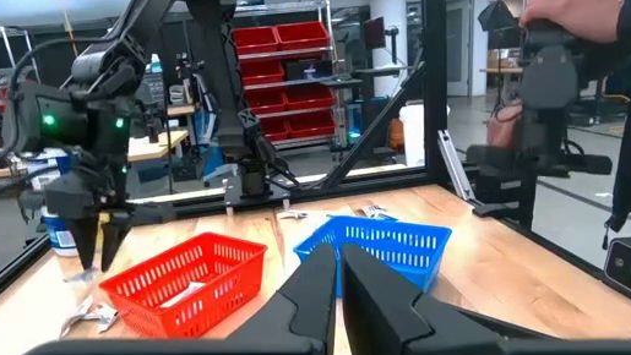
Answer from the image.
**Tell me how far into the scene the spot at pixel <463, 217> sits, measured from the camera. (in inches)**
Maybe 25 in.

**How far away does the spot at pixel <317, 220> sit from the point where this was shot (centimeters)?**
68 cm from the camera.

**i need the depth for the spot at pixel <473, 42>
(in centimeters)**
About 349 cm from the camera.

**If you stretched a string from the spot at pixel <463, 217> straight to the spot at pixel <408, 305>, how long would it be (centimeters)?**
I'd say 62 cm.

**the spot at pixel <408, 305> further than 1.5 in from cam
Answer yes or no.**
Yes.

